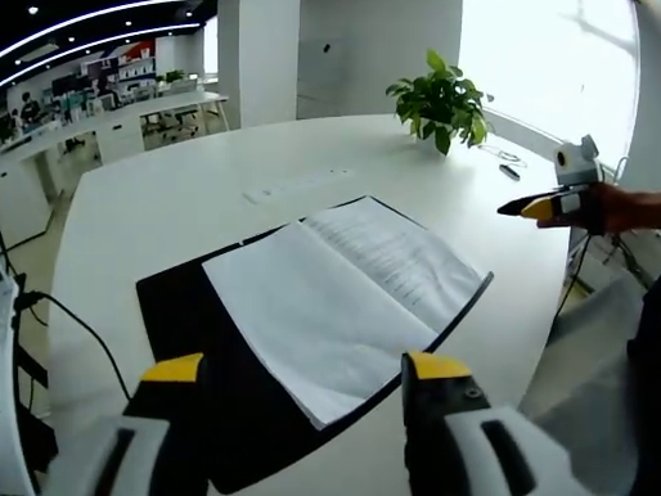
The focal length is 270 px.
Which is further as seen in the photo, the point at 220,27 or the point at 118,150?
the point at 220,27

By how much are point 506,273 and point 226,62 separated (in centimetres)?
310.1

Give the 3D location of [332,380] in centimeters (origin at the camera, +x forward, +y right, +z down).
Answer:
(26.2, 0.5, 14.0)

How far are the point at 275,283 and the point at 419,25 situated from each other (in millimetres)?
2911

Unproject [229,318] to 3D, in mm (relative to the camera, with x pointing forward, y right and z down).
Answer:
(313, -123, 88)

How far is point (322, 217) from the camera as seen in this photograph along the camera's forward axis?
1.597 feet

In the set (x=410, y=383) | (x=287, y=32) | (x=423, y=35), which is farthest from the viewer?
(x=287, y=32)

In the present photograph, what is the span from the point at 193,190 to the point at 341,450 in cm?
58.1

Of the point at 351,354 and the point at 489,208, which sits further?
the point at 489,208

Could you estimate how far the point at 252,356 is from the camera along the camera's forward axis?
0.276m

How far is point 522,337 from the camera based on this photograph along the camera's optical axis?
31.2 cm

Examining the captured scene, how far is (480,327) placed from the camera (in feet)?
1.080

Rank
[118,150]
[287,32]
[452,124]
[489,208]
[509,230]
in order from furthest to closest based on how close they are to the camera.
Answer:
[287,32]
[118,150]
[452,124]
[489,208]
[509,230]

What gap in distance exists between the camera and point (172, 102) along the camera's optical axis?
1.945 metres

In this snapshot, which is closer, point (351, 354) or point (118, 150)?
point (351, 354)

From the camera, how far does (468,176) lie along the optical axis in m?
0.781

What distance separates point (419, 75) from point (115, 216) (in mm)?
2775

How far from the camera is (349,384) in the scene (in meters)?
0.259

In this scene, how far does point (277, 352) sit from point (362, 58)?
10.585 ft

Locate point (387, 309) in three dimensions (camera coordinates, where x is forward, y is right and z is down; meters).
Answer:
(0.339, 0.074, 0.079)

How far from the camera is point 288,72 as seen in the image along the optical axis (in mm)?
2550

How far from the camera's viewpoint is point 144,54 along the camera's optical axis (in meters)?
4.042

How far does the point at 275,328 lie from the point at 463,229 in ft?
1.399
